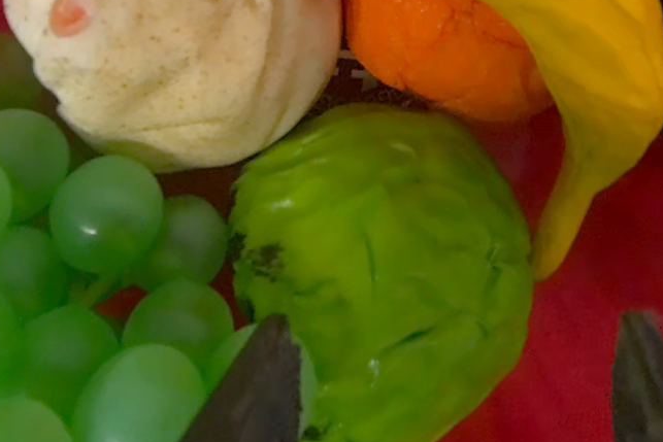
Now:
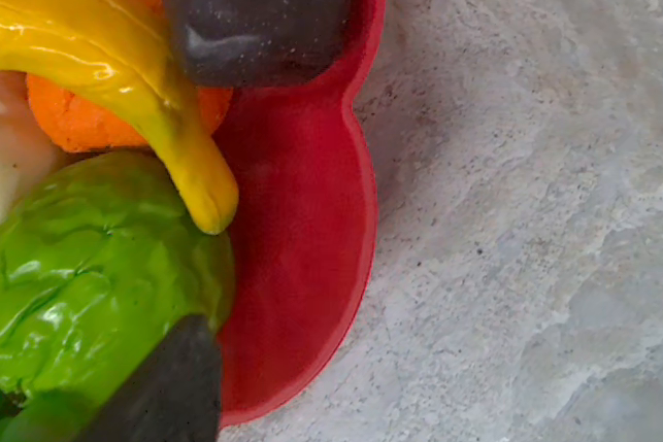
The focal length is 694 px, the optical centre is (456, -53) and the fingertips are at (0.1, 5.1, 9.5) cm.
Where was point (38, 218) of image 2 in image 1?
[412, 206]
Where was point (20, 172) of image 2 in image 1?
[317, 82]
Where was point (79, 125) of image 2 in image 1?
[442, 72]
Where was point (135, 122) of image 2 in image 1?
[591, 149]
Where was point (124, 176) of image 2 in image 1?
[483, 175]
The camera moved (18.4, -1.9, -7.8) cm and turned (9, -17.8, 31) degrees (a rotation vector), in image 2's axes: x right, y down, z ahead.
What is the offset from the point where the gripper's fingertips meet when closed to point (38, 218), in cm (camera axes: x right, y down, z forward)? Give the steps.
Match in image 1: (412, 206)
Lens distortion: small
Corrected for the turn = (412, 206) rotated by (-9, 17.8, -31) degrees = (821, 277)
Disparity in x = 821 − 38 = 783 px
Pixels from centre = 821 − 456 = 365 px
Depth = (focal length × move right − pixels from centre × move ahead) / disparity = (694 × 18.4 − 365 × (-7.8)) / 783 = (12769.6 − (-2847)) / 783 = 15616.6 / 783 = 19.9 cm
Right of the camera ≈ -12.0 cm
Down from the camera ≈ 7.2 cm
From the fingertips = (right, down, depth) − fingertips = (-12.0, 7.2, 19.9) − (0.1, 5.1, 9.5) = (-12.1, 2.1, 10.4) cm
Is that point where the fingertips would close? no
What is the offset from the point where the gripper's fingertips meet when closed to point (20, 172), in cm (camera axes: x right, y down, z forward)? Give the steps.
Match in image 1: (317, 82)
Lens distortion: small
Corrected for the turn = (317, 82) rotated by (-9, 17.8, -31) degrees = (648, 193)
Disparity in x = 648 − 20 = 628 px
Pixels from centre = 648 − 456 = 192 px
Depth = (focal length × move right − pixels from centre × move ahead) / disparity = (694 × 18.4 − 192 × (-7.8)) / 628 = (12769.6 − (-1497.6)) / 628 = 14267.2 / 628 = 22.7 cm
Right of the camera ≈ -14.2 cm
Down from the camera ≈ 6.9 cm
From the fingertips = (right, down, depth) − fingertips = (-14.2, 6.9, 22.7) − (0.1, 5.1, 9.5) = (-14.3, 1.8, 13.2) cm
Is that point where the fingertips would close? no
